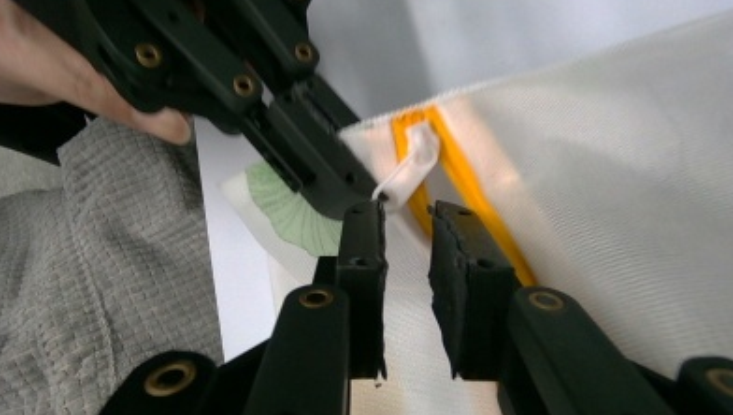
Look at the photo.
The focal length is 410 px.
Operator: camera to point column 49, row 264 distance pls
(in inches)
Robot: It's 10.0 inches away.
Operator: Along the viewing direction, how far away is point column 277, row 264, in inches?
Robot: I'd estimate 6.9 inches.
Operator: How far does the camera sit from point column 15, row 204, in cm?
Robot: Around 29.9 centimetres.
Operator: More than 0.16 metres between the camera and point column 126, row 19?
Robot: No
